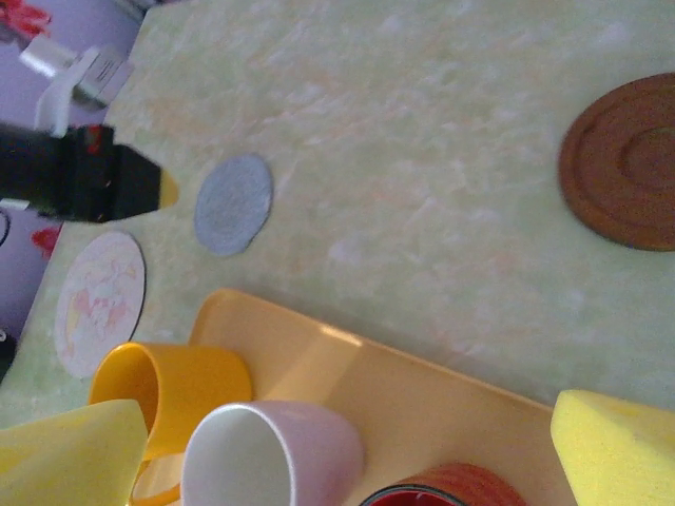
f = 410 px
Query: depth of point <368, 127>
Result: 14.3 in
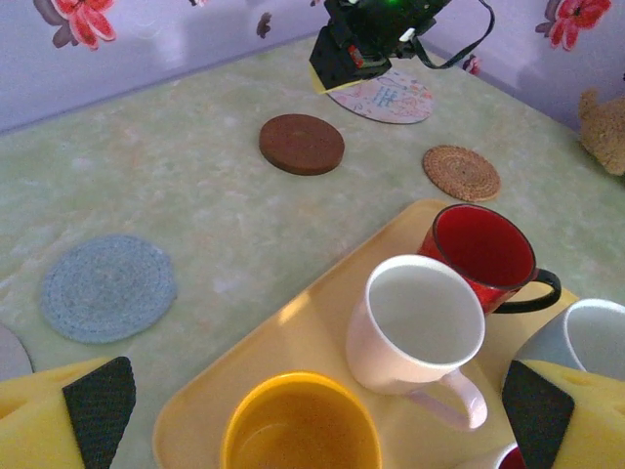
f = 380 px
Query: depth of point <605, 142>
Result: 21.7 in
